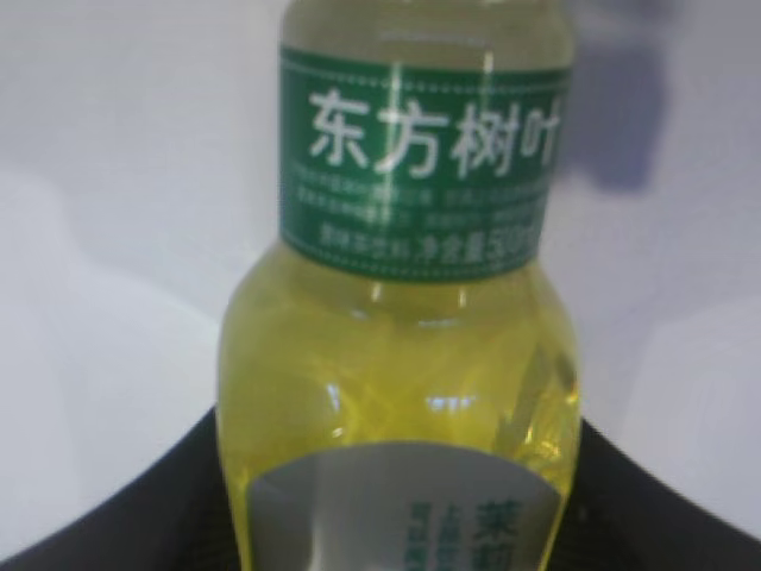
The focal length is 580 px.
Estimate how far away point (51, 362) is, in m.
0.152
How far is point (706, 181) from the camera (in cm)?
11.9
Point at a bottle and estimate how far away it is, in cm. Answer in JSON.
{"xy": [352, 470], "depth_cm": 7.7}
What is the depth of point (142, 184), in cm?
12.8
